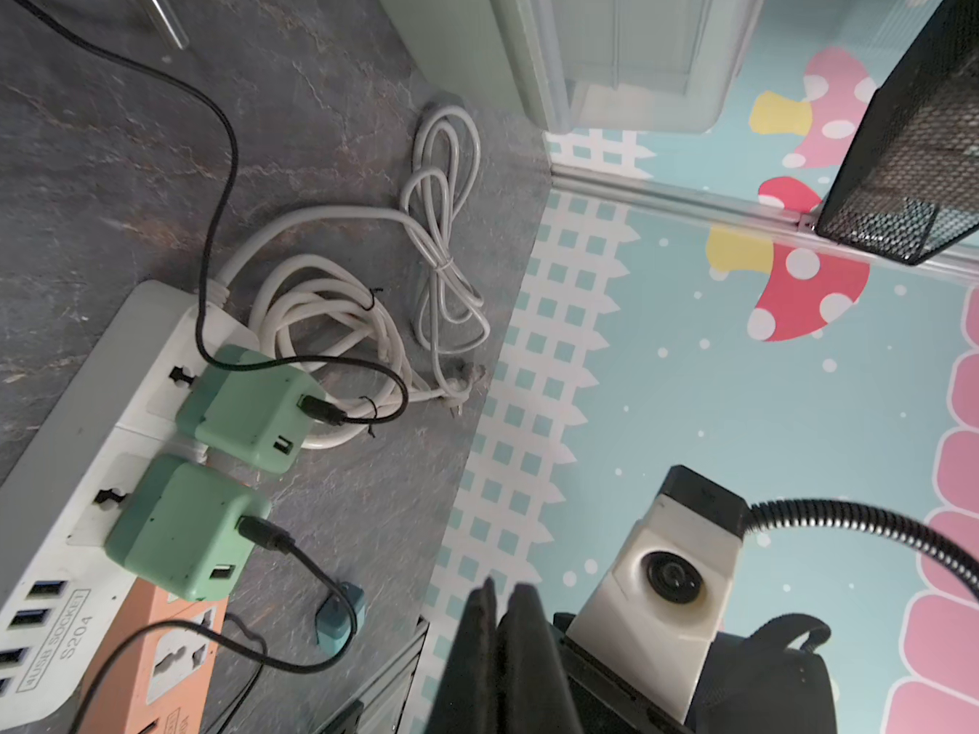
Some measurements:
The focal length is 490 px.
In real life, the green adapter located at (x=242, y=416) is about 5.2 cm long.
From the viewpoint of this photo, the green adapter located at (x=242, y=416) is 20.0 cm away.
